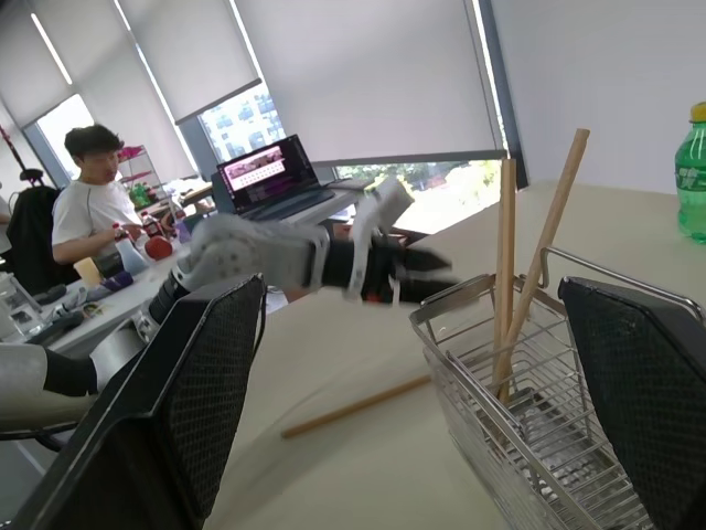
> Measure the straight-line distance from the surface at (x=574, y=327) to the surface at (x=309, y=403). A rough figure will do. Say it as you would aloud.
Forty-three centimetres
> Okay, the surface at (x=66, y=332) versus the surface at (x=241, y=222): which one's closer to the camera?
The surface at (x=241, y=222)
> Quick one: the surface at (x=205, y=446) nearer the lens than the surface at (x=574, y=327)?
Yes
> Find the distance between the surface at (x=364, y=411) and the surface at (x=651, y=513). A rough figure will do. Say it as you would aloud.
Forty centimetres
